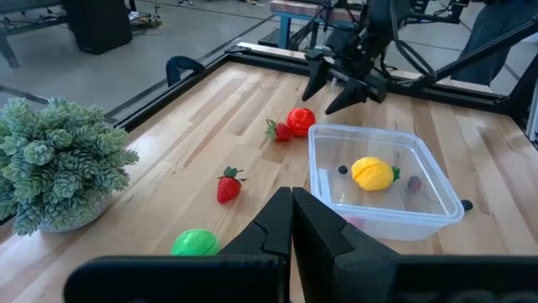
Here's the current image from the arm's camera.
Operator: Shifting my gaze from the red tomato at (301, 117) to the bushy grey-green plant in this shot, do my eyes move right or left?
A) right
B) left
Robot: B
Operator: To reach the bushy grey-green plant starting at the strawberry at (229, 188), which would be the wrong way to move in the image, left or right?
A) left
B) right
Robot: B
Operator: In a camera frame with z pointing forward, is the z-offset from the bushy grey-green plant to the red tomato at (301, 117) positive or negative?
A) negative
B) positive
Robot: B
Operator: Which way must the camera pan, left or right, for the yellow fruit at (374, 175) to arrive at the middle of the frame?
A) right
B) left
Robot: A
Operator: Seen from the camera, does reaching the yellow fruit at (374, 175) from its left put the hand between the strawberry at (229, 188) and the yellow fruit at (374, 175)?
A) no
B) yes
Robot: B
